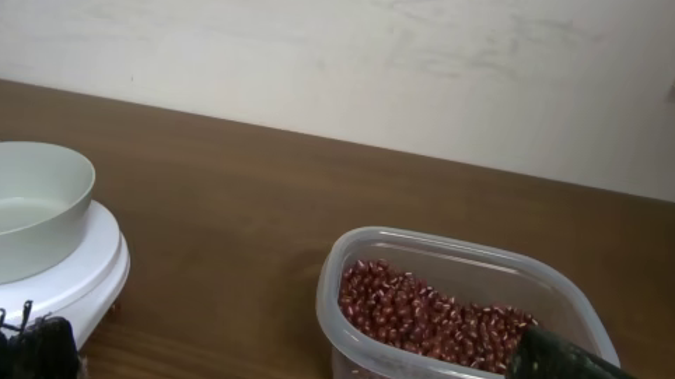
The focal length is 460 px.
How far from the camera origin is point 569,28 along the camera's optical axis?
53.7cm

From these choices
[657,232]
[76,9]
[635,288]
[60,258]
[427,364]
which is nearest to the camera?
[427,364]

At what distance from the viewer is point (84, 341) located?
27.1 centimetres

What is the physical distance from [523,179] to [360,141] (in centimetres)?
21.7

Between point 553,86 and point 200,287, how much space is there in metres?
0.476

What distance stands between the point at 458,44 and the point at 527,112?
0.125 m

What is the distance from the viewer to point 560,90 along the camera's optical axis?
1.875ft

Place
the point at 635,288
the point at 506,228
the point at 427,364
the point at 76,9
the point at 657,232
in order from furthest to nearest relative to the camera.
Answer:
the point at 76,9 > the point at 657,232 > the point at 506,228 > the point at 635,288 > the point at 427,364

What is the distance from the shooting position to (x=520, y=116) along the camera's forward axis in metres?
0.593

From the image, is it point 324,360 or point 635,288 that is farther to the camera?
point 635,288

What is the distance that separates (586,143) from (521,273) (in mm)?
364

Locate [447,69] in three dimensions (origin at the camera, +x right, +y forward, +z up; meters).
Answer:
(0.136, 0.575, 0.150)

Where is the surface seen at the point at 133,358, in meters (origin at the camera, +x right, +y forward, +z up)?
(-0.129, 0.279, -0.107)

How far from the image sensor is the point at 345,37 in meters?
0.568

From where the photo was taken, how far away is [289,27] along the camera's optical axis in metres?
0.569

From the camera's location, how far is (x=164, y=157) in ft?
1.678

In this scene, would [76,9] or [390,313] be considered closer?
[390,313]

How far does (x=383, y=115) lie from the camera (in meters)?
0.611

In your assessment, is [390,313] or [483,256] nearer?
[390,313]

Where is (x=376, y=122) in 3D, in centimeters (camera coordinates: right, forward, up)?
(5.1, 61.8, 9.1)

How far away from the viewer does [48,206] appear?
0.323m

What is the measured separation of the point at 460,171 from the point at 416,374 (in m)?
0.410

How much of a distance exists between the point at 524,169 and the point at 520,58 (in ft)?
0.499
